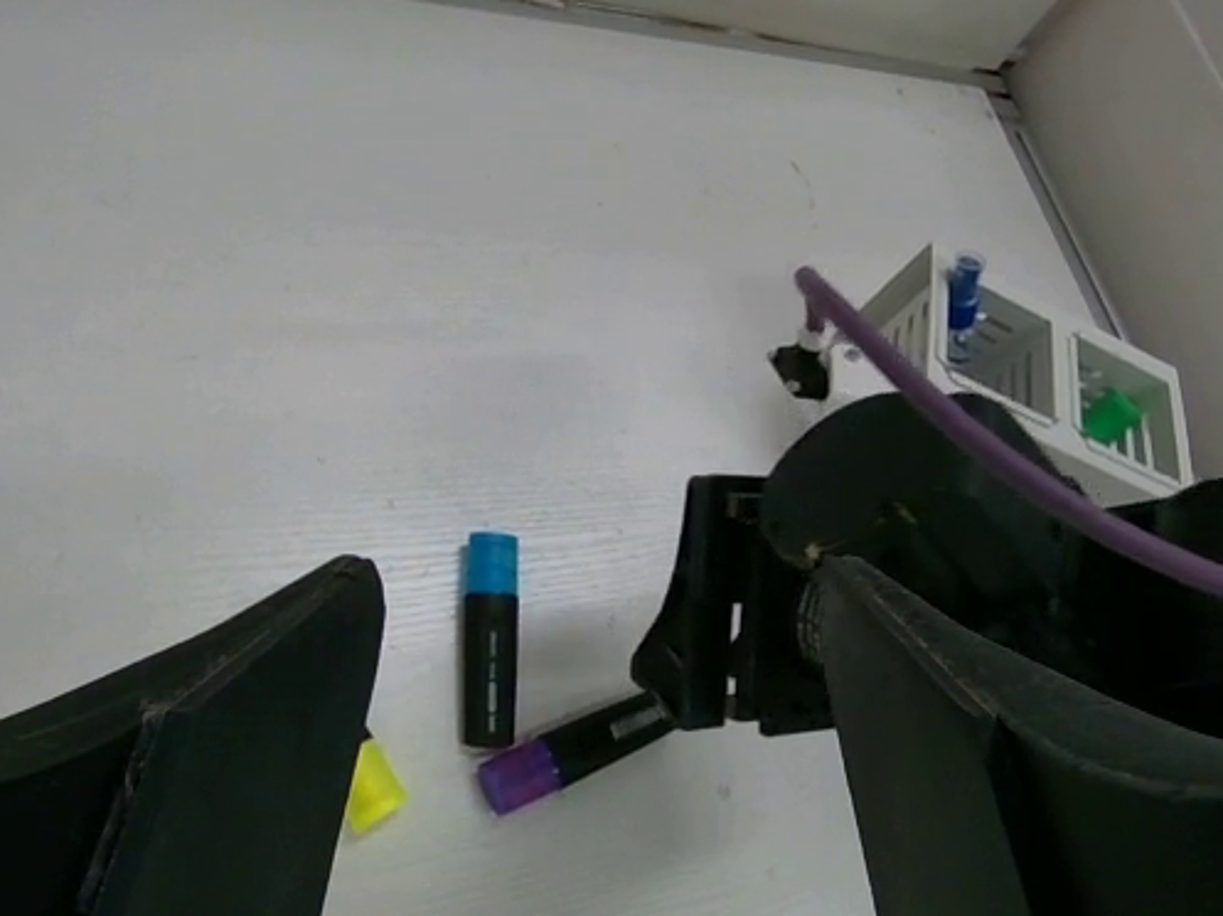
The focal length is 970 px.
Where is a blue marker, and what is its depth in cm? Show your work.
Pixel: (493, 552)
Endpoints: (486, 747), (492, 533)
Apparent span = sqrt((492 - 486)**2 + (747 - 533)**2) = 214 px
Physical span ~ 10.3 cm
Depth = focal length * physical span / apparent span = 970 * 10.3 / 214 = 46.7 cm
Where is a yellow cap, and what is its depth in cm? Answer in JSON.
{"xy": [377, 794], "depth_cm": 41.4}
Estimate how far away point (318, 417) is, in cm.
49.0
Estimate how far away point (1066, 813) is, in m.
0.066
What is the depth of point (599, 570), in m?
0.519
